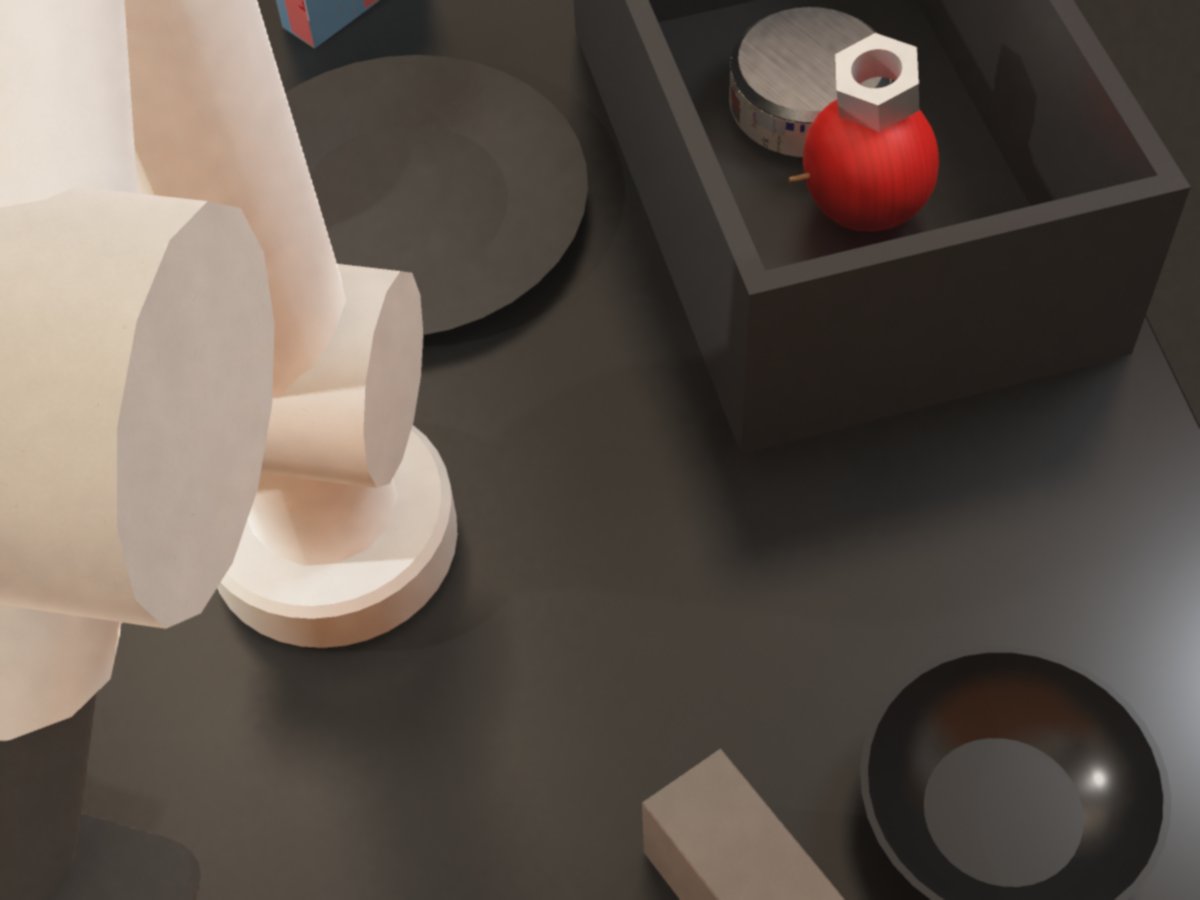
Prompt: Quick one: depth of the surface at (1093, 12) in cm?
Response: 194.6 centimetres

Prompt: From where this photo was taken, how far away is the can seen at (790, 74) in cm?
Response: 93.1 centimetres

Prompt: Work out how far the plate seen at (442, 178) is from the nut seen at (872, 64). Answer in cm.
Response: 23.3 centimetres

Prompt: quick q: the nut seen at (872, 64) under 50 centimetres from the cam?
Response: no

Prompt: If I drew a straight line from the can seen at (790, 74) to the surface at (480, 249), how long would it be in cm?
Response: 18.6 centimetres

